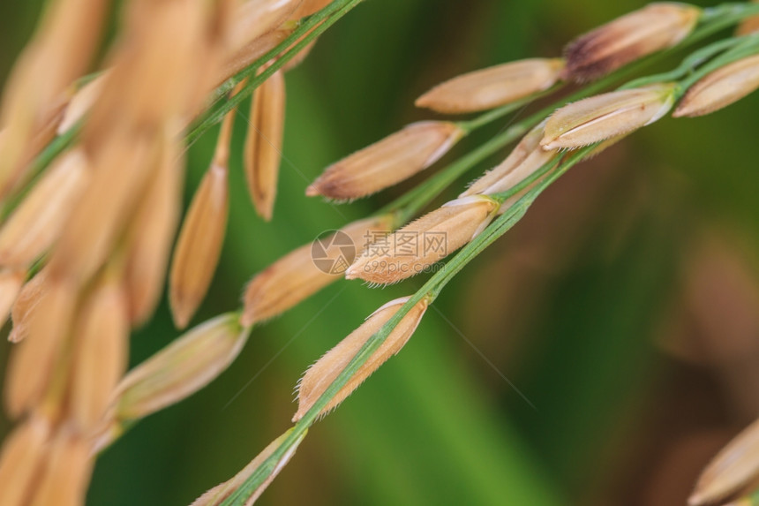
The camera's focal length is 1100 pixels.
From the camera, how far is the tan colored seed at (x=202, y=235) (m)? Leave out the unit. 0.052
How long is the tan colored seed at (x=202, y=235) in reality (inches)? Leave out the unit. 0.4
